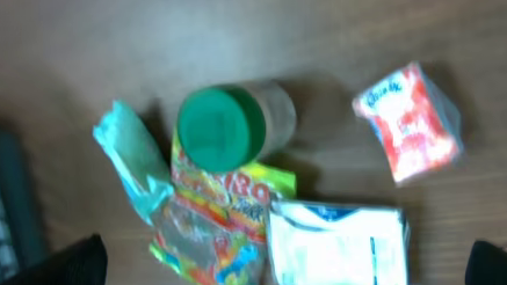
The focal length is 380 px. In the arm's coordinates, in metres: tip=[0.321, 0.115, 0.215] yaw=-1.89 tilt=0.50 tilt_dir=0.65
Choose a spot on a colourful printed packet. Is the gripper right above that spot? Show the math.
Colourful printed packet: pixel (413, 116)
Spot straight below the gripper: (398, 131)
Error right in the image: about 0.010 m
Error up in the image: about 0.011 m
Image right, in the arm's axes = (cos(yaw), sin(yaw)) = (cos(-1.89), sin(-1.89)) = (-0.314, -0.949)
Image up, in the arm's axes = (-sin(yaw), cos(yaw)) = (0.949, -0.314)
Move = error right * image right + error up * image up = 0.010 * (-0.314, -0.949) + 0.011 * (0.949, -0.314) = (0.007, -0.013) m
Goal = tip + move = (0.321, 0.115) + (0.007, -0.013) = (0.328, 0.102) m
Distance to move = sqrt(0.007^2 + (-0.013)^2) = 0.015 m
Lined up (within 0.02 m)? 0.015 < 0.02, so yes
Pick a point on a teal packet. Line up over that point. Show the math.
Teal packet: pixel (124, 139)
Spot straight below the gripper: (398, 131)
Error right in the image: about -0.269 m
Error up in the image: about -0.031 m
Image right, in the arm's axes = (cos(yaw), sin(yaw)) = (cos(-1.89), sin(-1.89)) = (-0.314, -0.949)
Image up, in the arm's axes = (-sin(yaw), cos(yaw)) = (0.949, -0.314)
Move = error right * image right + error up * image up = -0.269 * (-0.314, -0.949) + (-0.031) * (0.949, -0.314) = (0.055, 0.265) m
Goal = tip + move = (0.321, 0.115) + (0.055, 0.265) = (0.376, 0.380) m
Distance to move = sqrt(0.055^2 + 0.265^2) = 0.271 m
Already lined up (within 0.02 m)? 0.271 >= 0.02, so no
